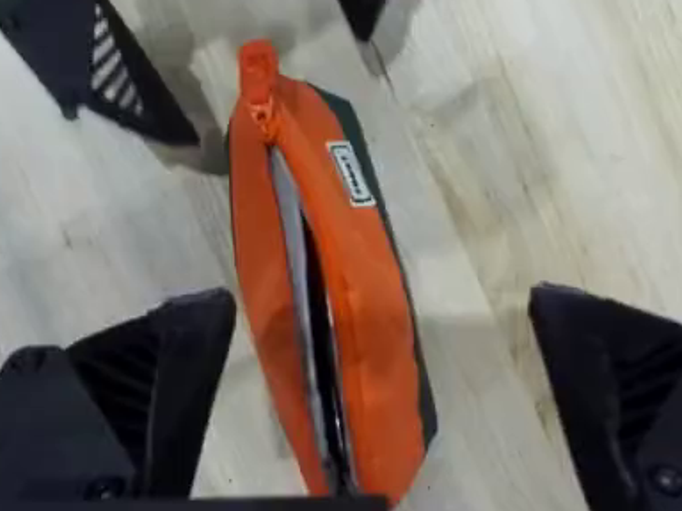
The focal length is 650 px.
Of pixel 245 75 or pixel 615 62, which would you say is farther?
pixel 615 62

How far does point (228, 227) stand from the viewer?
0.39 meters

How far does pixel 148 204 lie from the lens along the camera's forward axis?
390 millimetres

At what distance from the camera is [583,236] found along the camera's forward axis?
1.228 feet

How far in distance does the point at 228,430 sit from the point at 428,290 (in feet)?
0.47

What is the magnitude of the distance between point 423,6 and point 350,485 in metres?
0.27

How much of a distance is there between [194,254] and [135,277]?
0.04 metres

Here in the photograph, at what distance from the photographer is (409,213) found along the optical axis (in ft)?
1.25

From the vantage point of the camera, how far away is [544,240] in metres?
0.38

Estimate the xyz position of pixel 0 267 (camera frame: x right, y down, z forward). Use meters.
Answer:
(-0.199, 0.007, 0.394)

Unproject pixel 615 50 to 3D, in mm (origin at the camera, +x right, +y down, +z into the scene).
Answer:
(162, -122, 375)

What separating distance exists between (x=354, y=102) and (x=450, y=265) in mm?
112

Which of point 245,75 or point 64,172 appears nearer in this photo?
point 245,75

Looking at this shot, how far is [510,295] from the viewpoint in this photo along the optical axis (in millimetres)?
376

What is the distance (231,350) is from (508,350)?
0.16 metres

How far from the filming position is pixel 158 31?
0.39 meters

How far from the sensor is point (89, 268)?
15.40 inches

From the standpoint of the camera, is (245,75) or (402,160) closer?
(245,75)

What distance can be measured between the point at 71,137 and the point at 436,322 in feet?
0.79

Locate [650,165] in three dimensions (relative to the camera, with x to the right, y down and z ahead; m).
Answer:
(0.182, -0.053, 0.373)

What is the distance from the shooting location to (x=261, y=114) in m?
0.29
